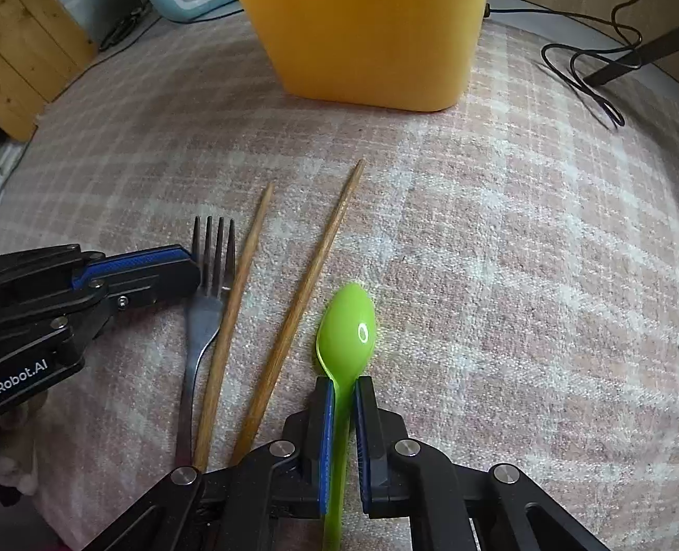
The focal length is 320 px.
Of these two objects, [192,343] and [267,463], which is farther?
[192,343]

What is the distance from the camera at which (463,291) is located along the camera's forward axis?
0.129 m

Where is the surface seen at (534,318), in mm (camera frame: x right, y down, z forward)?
(85, 17, 120)

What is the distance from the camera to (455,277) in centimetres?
13.1

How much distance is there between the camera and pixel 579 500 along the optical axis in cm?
8.6

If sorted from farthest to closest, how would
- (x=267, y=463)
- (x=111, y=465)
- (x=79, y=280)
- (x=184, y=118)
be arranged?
1. (x=184, y=118)
2. (x=111, y=465)
3. (x=79, y=280)
4. (x=267, y=463)

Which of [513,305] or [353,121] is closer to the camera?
[513,305]

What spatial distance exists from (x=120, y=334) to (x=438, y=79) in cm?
22.0

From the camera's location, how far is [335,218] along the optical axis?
0.483 feet

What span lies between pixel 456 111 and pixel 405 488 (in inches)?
7.39

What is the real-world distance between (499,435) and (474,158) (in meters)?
0.135

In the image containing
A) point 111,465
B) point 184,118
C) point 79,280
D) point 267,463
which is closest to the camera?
point 267,463

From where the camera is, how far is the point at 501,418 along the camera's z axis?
10.9 centimetres

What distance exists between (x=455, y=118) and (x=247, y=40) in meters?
0.209

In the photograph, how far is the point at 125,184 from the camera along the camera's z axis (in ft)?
0.617

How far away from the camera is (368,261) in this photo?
140 millimetres

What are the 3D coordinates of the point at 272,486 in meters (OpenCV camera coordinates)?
(-0.016, 0.049, 0.062)

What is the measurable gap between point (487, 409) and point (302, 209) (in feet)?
0.404

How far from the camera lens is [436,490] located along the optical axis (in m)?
0.058

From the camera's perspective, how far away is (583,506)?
0.278 feet

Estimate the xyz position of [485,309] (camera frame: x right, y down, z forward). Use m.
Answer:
(0.062, 0.014, 0.125)

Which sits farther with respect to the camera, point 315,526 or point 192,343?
point 192,343

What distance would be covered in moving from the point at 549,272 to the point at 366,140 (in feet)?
0.375
